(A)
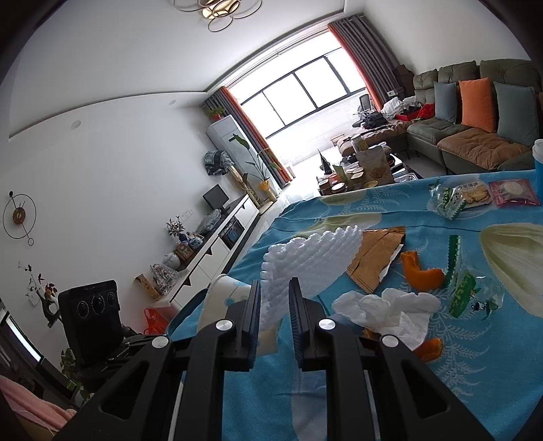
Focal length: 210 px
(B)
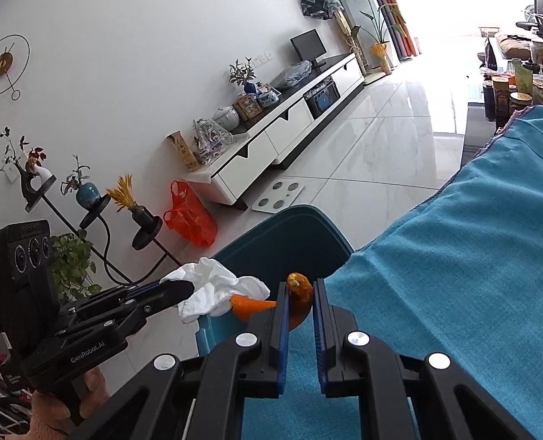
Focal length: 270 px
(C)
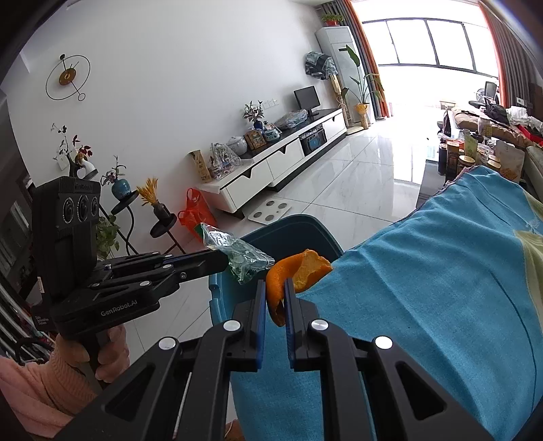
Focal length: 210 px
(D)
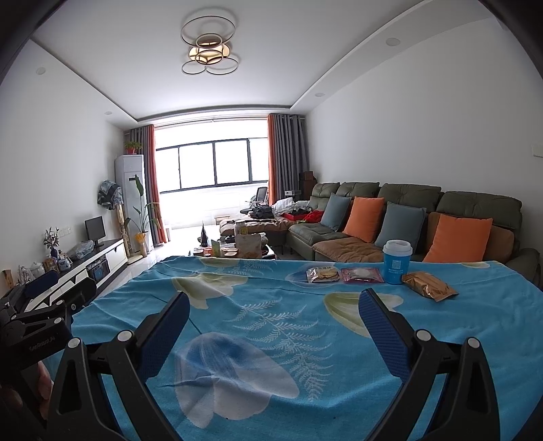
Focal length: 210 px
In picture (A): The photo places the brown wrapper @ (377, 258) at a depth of 0.22 meters.
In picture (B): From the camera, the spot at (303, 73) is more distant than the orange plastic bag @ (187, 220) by 0.51 meters.
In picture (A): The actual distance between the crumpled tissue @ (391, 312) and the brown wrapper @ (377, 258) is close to 0.09 meters.
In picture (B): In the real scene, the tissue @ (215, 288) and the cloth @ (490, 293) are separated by 0.18 meters, point to point.
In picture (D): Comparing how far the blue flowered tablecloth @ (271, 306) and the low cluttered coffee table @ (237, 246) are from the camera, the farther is the low cluttered coffee table.
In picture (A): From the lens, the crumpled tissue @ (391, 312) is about 0.15 meters away.
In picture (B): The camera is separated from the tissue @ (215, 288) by 0.18 meters.
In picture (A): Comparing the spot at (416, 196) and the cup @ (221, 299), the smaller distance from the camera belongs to the cup @ (221, 299).
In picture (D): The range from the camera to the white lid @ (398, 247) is 0.35 meters.
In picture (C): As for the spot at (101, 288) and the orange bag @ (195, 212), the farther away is the orange bag @ (195, 212).
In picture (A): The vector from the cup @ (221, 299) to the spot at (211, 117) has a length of 4.07 meters.
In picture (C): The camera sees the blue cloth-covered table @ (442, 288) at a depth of 0.13 meters.
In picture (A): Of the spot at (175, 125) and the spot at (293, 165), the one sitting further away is the spot at (293, 165).
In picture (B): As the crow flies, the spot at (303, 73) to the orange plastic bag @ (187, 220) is 1.64 meters.
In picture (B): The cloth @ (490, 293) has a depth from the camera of 0.11 meters.
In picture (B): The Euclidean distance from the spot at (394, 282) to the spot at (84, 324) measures 0.21 meters.
